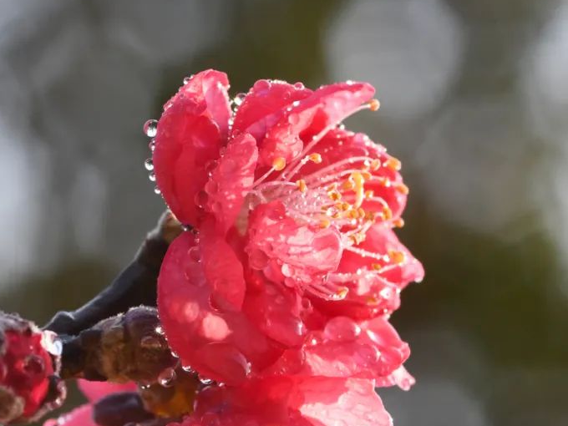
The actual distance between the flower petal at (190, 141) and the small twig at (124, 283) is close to 11 millimetres.
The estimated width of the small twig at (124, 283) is 3 millimetres.
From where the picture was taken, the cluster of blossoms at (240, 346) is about 111 millimetres away.
